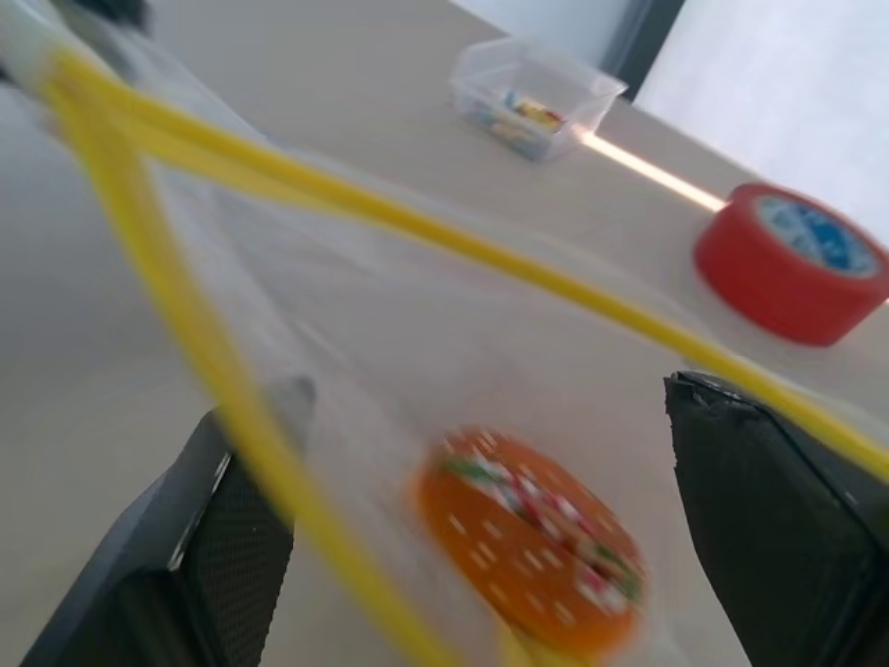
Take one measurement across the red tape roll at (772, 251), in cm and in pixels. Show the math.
Real size ≈ 10.5 cm
Edge pixels: (719, 213), (865, 317)
Apparent size = sqrt((865 - 719)^2 + (317 - 213)^2) = 179 px
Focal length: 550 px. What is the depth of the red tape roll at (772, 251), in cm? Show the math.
Depth = focal length * real size / apparent size = 550 * 10.5 / 179 = 32.3 cm
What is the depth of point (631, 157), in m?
0.45
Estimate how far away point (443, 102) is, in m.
0.42
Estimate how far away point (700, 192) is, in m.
0.45
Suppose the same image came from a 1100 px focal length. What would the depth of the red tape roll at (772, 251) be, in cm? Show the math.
Depth = focal length * real size / apparent size = 1100 * 10.5 / 179 = 64.5 cm
